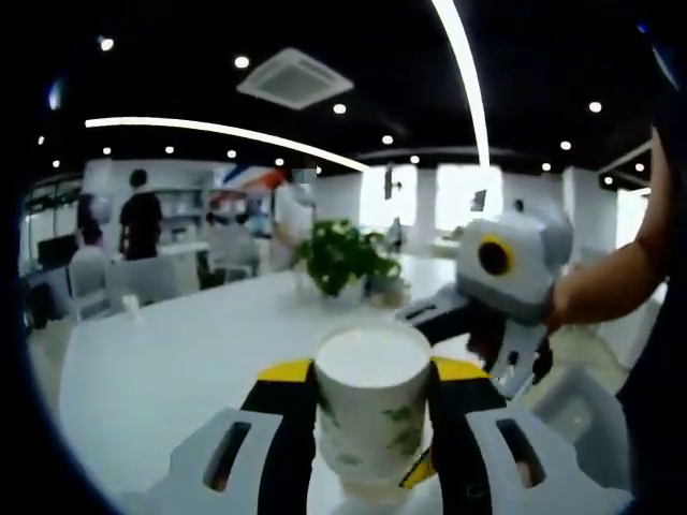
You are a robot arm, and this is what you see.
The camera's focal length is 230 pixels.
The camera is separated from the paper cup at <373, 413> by 78 mm.
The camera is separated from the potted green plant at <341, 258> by 713 mm.
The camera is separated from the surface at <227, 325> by 609 mm.
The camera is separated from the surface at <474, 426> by 50 mm.
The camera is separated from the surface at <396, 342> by 103 mm.
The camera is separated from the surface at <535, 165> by 4004 mm.
